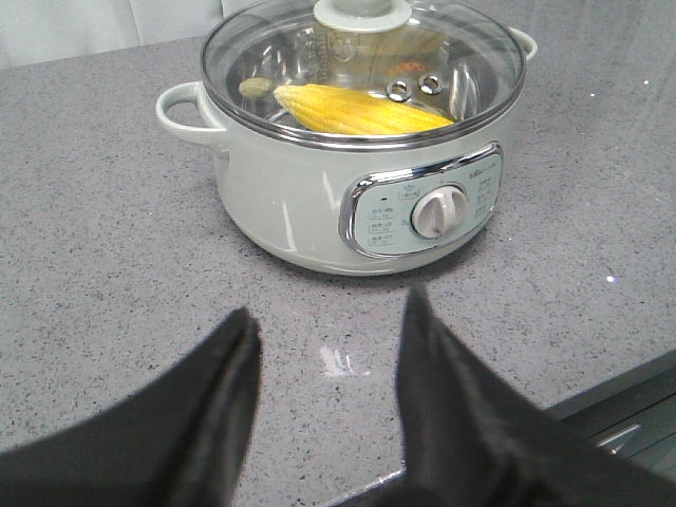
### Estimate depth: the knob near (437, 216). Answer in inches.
About 13.1 inches

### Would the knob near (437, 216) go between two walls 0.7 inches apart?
Nope

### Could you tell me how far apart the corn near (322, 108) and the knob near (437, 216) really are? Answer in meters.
About 0.154 meters

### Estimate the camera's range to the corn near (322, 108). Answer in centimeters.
About 43.0 centimeters

